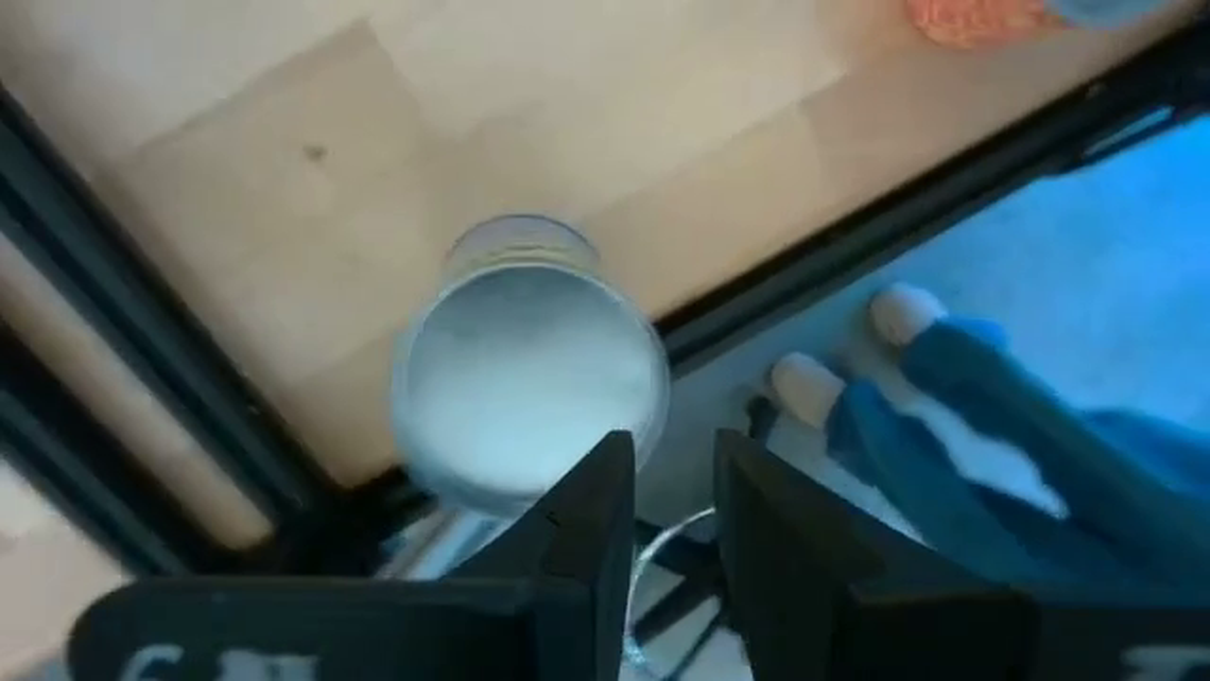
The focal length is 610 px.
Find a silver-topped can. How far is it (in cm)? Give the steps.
Location: (528, 379)
Edges: (392, 409), (639, 314)
Size in the image = √((639 − 392)² + (409 − 314)²) = 265 px
Real size ≈ 6.3 cm
Depth = focal length × real size ÷ size in the image = 610 × 6.3 ÷ 265 = 14.5 cm
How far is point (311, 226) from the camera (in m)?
0.217
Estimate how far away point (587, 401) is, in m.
0.154
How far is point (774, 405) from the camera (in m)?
1.138
